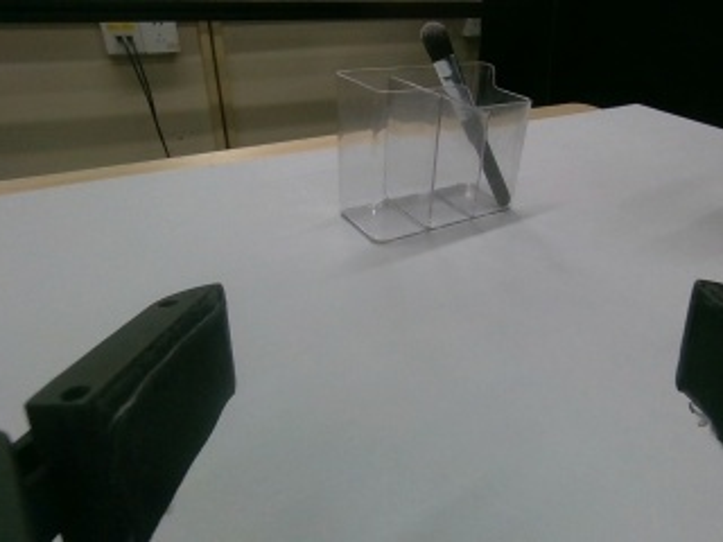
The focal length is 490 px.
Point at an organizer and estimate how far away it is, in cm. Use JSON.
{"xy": [432, 138], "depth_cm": 31.1}
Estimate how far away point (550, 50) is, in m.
1.48
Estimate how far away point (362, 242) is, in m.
0.33
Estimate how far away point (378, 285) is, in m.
0.29
